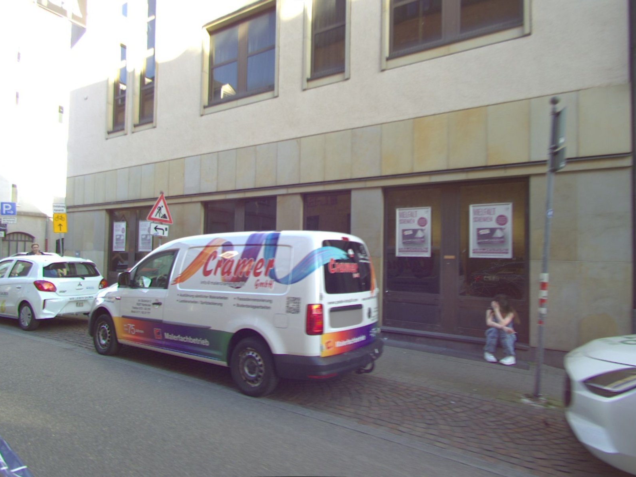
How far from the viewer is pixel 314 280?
3.97 m

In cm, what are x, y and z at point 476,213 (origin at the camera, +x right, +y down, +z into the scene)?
(261, -40, 667)

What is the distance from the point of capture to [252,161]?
29.5ft

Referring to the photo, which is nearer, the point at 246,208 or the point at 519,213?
the point at 519,213

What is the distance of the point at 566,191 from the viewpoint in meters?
5.95

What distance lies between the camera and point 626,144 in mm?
5583

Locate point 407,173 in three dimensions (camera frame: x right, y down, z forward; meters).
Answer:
(1.59, -1.13, 7.19)

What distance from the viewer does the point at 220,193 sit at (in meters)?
9.40

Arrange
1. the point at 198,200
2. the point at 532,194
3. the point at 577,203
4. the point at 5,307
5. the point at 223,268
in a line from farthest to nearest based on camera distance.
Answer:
the point at 198,200 > the point at 5,307 > the point at 532,194 > the point at 577,203 > the point at 223,268

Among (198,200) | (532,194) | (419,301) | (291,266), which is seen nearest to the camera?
(291,266)

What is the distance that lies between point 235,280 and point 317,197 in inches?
159

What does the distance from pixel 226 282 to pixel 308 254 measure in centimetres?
112

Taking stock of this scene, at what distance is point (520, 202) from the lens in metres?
6.18

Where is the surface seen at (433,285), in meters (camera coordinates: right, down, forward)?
(2.01, 0.79, 7.04)

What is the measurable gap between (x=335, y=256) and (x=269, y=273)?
29.0 inches

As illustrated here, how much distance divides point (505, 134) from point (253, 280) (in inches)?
183

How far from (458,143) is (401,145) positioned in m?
0.98

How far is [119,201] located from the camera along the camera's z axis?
11.6 m

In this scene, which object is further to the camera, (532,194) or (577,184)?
(532,194)

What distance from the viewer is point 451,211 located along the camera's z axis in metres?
6.84

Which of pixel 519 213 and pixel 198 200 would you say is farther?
pixel 198 200

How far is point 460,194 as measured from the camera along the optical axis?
269 inches

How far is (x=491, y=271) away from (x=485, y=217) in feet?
2.85
